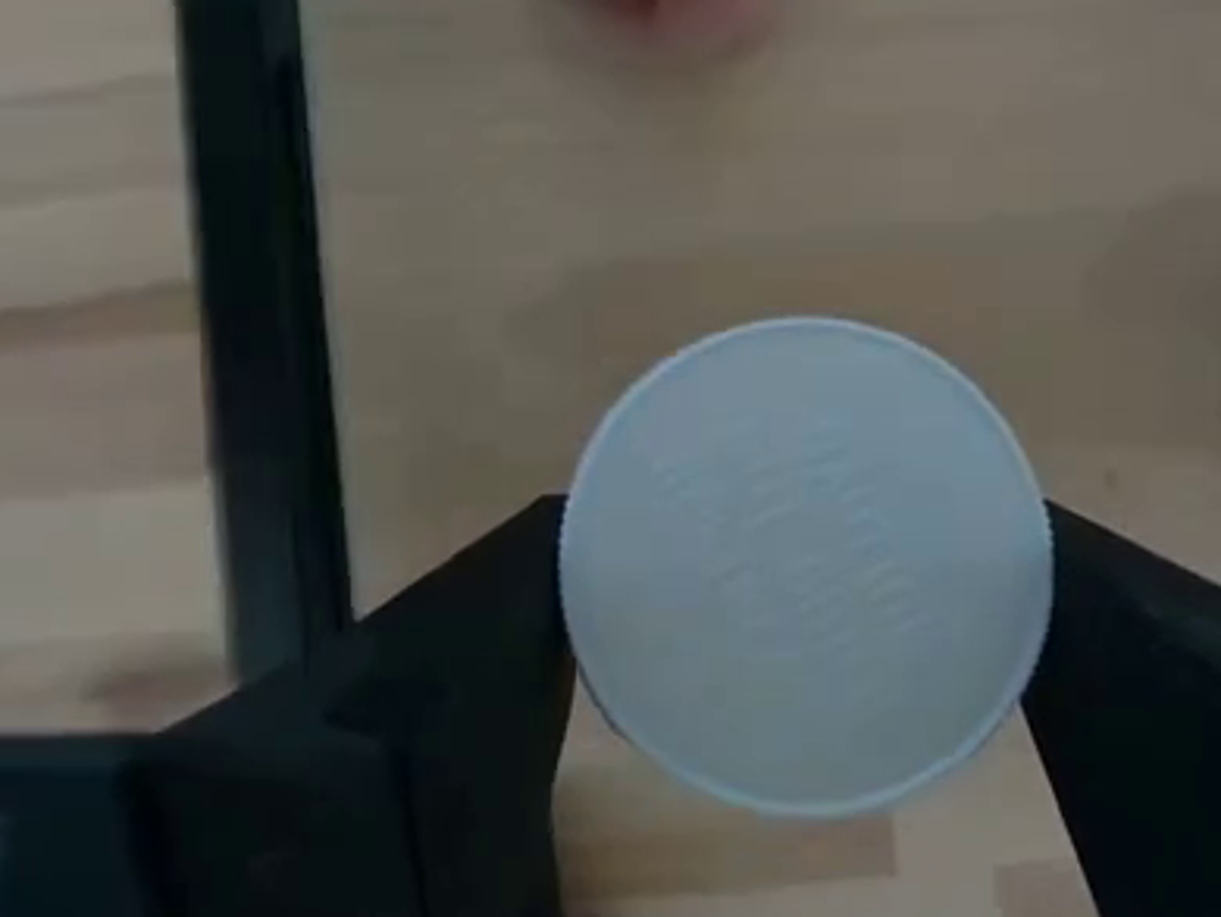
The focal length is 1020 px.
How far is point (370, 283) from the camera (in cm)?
16.0
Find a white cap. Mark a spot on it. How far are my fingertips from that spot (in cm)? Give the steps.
Where the fingertips would meet: pixel (802, 555), depth ≈ 11.0 cm
White cap: pixel (809, 521), depth ≈ 8.7 cm
Forward = object depth - fingertip depth = 8.7 - 11.0 = -2.3 cm
Right of the fingertips ≈ -0.1 cm
Down from the fingertips ≈ -0.7 cm
Straight-line distance = √(forward² + right² + down²) = √((-2.3)² + (-0.1)² + (-0.7)²) = 2.4 cm
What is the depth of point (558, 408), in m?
0.159
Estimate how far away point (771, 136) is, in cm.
15.7
